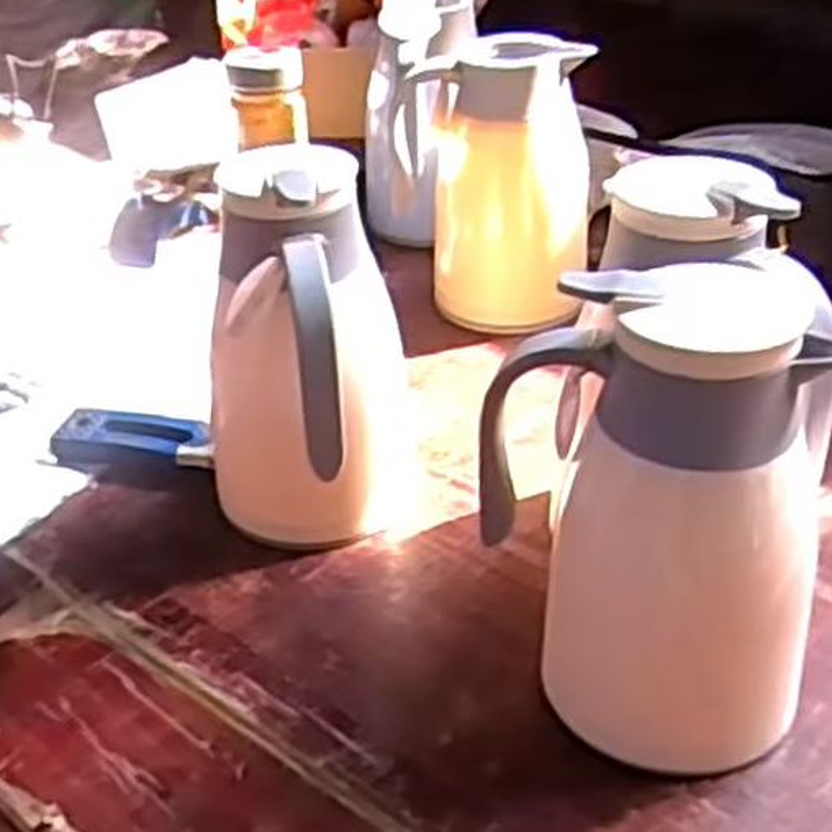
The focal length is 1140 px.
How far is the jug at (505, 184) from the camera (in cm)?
98.7
